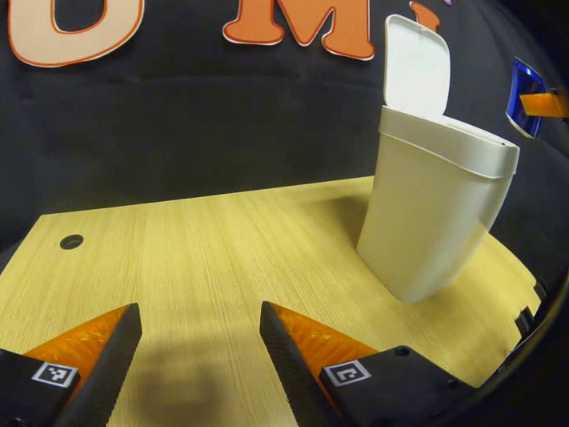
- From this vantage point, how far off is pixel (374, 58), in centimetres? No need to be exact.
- ~53 centimetres
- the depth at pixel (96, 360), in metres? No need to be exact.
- ~0.07 metres
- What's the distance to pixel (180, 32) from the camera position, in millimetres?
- ~331 millimetres
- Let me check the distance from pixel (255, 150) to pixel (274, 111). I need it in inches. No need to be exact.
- ~4 inches
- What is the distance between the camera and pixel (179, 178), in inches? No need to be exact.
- ~21 inches
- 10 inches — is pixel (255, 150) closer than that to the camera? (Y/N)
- N
